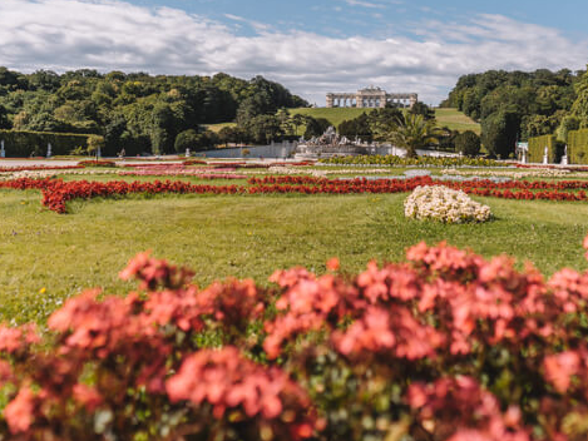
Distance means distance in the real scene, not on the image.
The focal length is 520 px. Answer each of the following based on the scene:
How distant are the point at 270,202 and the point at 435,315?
9141 mm

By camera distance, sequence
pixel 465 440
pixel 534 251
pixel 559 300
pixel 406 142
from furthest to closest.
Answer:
pixel 406 142, pixel 534 251, pixel 559 300, pixel 465 440

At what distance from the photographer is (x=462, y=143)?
240ft

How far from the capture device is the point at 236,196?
12597 mm

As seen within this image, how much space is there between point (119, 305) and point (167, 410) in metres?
0.50

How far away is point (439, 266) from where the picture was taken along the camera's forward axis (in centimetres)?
264

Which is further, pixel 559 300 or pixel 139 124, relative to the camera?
pixel 139 124

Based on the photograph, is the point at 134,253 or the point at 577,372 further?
the point at 134,253

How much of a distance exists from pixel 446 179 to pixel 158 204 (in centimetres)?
875

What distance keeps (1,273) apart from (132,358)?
435 centimetres

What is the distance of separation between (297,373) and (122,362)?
0.69 meters

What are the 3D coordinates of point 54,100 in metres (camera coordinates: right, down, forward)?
(-36.05, -18.44, 83.92)

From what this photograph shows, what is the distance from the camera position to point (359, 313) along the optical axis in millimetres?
2198

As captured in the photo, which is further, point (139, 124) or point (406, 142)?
point (139, 124)

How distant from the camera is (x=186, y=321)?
7.14 feet

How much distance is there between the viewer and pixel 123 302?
243cm

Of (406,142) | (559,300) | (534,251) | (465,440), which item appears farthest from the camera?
(406,142)

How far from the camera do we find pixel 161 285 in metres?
2.70

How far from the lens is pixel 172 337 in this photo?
2.31 m

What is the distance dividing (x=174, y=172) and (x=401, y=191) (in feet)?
34.8

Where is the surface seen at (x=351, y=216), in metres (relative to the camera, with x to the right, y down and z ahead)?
(1.03, -0.08, 9.02)

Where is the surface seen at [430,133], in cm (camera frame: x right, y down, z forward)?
(1001, -637, 3651)

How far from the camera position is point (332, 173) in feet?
68.5
